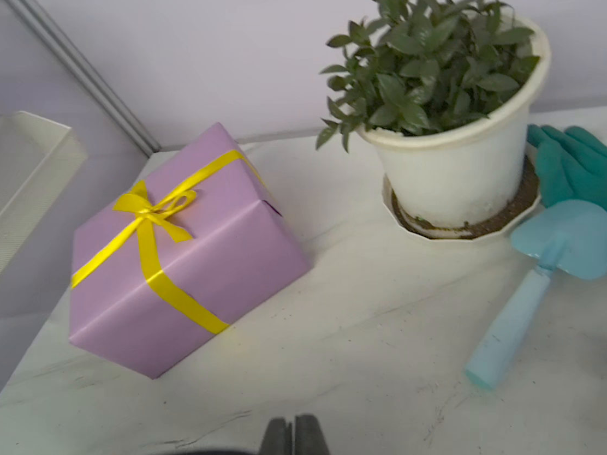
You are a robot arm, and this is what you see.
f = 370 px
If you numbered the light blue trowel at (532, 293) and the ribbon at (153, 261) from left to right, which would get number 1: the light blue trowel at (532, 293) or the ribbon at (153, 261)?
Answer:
the ribbon
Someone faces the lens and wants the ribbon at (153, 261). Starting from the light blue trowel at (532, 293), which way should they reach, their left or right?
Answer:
right
